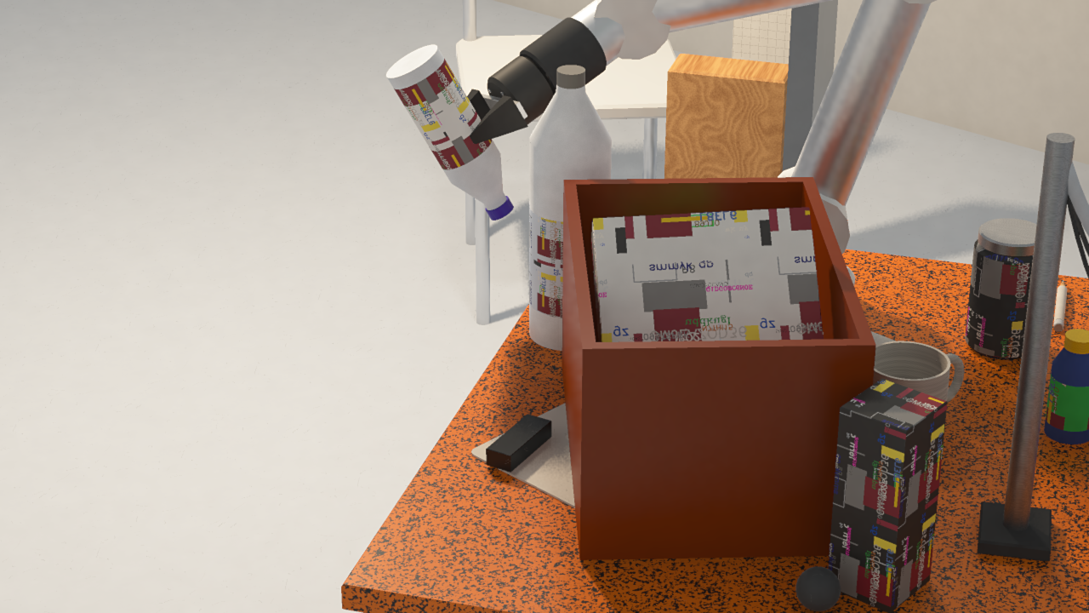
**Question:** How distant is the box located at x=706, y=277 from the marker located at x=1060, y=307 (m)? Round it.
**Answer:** Just about 0.6 metres.

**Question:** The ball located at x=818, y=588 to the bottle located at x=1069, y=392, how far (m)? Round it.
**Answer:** Close to 0.4 metres.

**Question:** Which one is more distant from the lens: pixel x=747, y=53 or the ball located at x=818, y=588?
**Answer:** Probably pixel x=747, y=53.

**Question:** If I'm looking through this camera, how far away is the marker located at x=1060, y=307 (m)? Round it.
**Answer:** 2.5 metres, roughly.

